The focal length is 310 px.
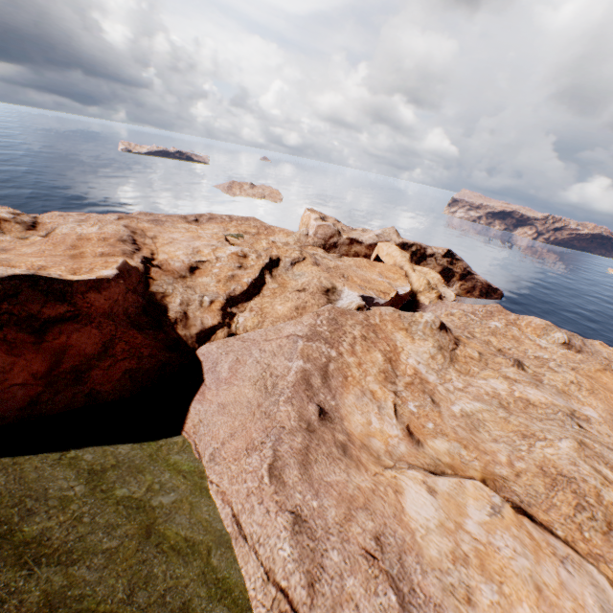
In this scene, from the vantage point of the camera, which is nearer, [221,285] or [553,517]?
[553,517]

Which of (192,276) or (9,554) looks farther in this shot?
(192,276)

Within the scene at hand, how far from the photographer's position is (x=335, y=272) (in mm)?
48688

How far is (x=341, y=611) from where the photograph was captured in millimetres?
11016

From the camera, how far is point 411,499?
15.4m

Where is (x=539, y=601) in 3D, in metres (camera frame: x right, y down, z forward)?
(9.62, 12.19, 12.65)

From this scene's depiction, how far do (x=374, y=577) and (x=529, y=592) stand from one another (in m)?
6.87

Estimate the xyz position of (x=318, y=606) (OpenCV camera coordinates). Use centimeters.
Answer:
(43, 1088, 1111)

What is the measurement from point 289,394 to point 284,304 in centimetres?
1573

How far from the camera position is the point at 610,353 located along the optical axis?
152 feet

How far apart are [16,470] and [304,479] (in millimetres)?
11867

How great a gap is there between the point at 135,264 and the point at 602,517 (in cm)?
3716

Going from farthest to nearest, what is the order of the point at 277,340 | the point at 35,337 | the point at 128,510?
1. the point at 277,340
2. the point at 35,337
3. the point at 128,510

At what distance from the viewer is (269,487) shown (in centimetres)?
1469

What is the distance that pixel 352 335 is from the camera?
93.1ft

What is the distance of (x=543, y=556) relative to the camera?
563 inches

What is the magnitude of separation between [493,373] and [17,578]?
32944 millimetres

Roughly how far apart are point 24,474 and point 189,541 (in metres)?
6.92

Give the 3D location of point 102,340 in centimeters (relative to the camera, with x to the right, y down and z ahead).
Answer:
(-1280, 213, 1919)

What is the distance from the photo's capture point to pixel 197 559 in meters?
11.9

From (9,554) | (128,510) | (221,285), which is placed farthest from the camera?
(221,285)

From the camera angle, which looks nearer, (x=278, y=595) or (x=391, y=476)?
(x=278, y=595)

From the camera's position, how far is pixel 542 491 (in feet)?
58.0
